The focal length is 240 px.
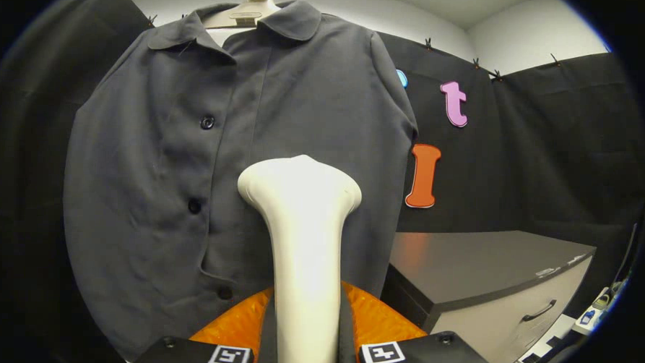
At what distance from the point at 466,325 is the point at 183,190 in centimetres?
35.7

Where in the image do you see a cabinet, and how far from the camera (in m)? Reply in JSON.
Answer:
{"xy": [490, 281], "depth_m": 0.216}

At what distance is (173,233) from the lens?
0.677 feet

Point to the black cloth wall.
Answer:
(534, 151)

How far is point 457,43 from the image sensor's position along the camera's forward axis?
1.703m

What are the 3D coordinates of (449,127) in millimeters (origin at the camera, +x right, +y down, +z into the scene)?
(652, -318, 1061)

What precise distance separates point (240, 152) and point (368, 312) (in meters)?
0.201

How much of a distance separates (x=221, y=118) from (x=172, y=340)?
237 millimetres

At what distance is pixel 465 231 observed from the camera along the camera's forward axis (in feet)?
3.492

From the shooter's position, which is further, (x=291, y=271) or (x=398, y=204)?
(x=398, y=204)

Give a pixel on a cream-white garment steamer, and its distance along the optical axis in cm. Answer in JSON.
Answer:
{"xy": [302, 267], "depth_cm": 11.7}

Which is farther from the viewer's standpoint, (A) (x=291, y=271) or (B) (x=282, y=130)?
(B) (x=282, y=130)

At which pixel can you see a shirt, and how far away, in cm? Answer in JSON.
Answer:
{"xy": [232, 137], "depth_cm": 23.2}

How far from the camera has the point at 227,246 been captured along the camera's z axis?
0.701ft

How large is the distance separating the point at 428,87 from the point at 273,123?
1.124 metres

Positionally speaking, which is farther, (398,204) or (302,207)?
(398,204)

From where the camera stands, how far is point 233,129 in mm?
234

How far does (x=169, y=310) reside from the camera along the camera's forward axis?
19.2 centimetres

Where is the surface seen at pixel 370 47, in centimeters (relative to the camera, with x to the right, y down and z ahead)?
(7.4, -22.5, 29.0)

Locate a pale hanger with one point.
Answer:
(246, 12)

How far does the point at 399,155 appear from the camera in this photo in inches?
9.30

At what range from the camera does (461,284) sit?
0.215 metres
